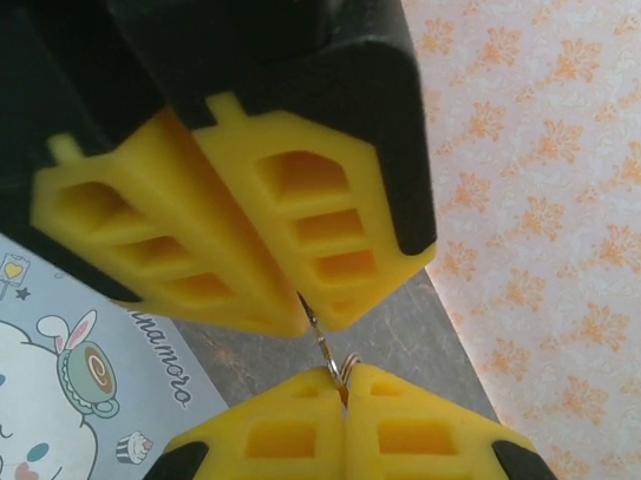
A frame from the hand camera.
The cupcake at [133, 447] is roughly 0.015 m across.
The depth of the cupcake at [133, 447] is 0.215 m.
